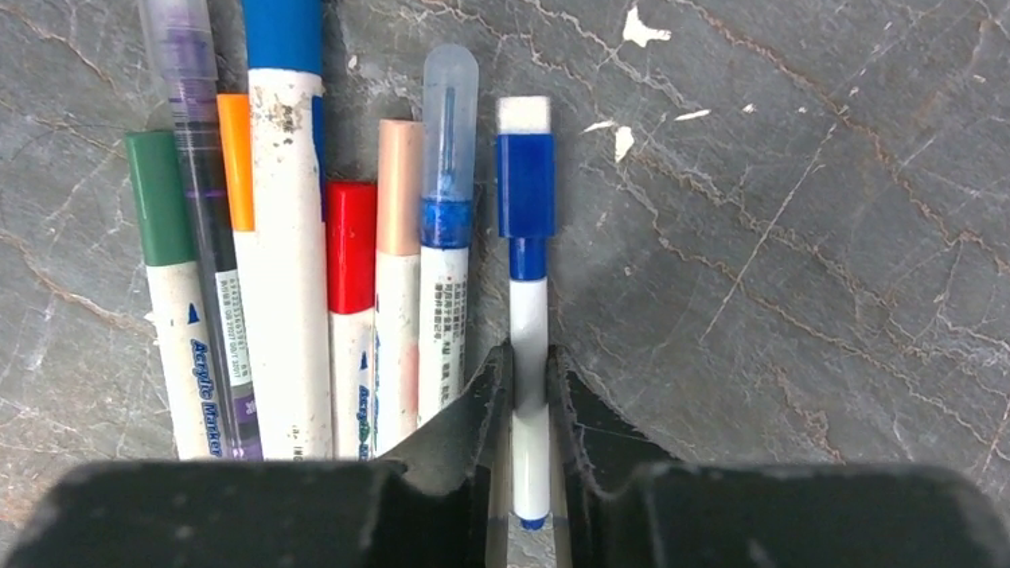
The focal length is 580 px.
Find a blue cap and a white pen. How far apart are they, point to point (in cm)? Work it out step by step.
Blue cap: pixel (281, 3), depth ≈ 11.6 cm
White pen: pixel (526, 168), depth ≈ 13.0 cm
Difference in the image plane ≈ 5.8 cm
Depth difference = 13.0 − 11.6 = 1.4 cm
Straight-line distance = √(difference in the image plane² + depth difference²) = √(5.8² + 1.4²) = 6.0 cm
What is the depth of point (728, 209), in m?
0.143
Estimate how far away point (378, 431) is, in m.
0.146
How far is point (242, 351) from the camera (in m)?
0.146
